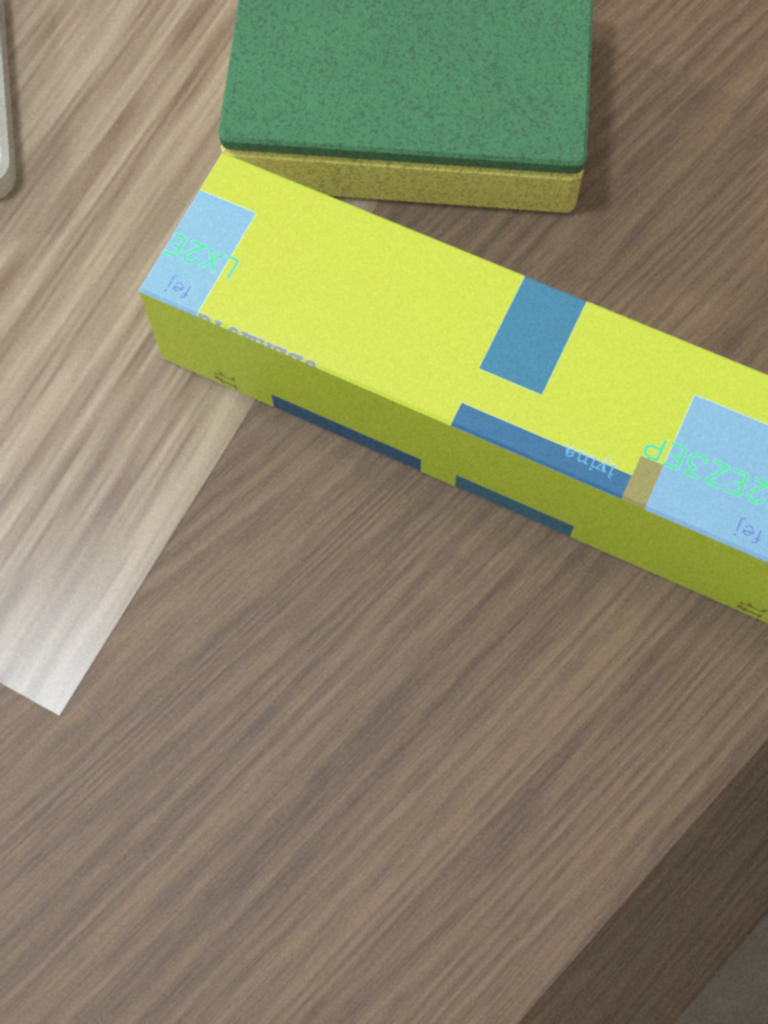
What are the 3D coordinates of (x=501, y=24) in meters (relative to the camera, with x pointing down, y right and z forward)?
(-0.147, 0.035, 0.403)

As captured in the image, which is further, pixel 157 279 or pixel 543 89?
pixel 543 89

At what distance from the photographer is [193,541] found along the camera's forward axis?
377 mm

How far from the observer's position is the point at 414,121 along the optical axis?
1.284 ft

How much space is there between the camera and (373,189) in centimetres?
40.7

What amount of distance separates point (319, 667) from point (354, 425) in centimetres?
6.8

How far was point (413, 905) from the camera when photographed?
1.123 feet

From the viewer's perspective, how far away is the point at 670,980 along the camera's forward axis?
101.5 centimetres

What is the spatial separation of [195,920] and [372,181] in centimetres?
21.8

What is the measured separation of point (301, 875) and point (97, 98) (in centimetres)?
25.1

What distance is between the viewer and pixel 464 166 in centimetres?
39.2

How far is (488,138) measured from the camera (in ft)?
1.277

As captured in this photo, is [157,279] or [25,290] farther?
[25,290]

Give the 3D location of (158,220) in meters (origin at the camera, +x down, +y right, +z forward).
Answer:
(-0.090, -0.070, 0.412)

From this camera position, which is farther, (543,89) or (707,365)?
(543,89)

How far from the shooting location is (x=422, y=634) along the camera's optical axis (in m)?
0.367

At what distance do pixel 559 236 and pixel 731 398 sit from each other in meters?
0.092

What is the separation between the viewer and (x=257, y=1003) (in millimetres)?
335

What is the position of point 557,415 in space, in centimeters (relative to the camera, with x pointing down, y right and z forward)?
(-2.5, 4.5, 34.3)

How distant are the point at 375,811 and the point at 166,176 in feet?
0.677

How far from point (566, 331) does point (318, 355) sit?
66 mm
